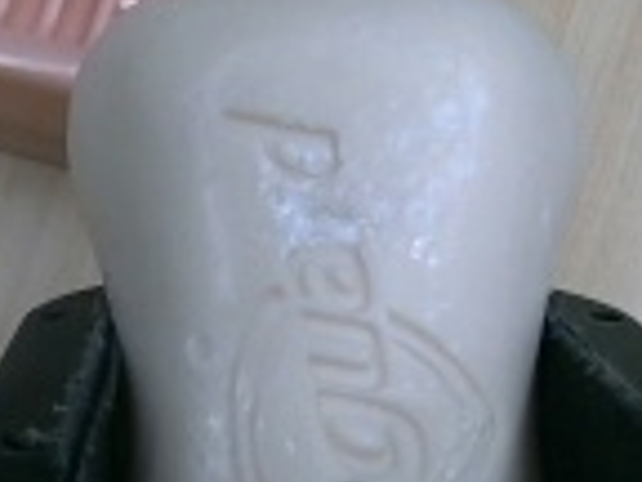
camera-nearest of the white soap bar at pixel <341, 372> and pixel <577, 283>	The white soap bar at pixel <341, 372>
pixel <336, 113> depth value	77 millimetres
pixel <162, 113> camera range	78 millimetres
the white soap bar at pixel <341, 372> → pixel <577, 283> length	106 millimetres
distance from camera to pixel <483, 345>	76 millimetres
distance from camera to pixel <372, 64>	79 millimetres
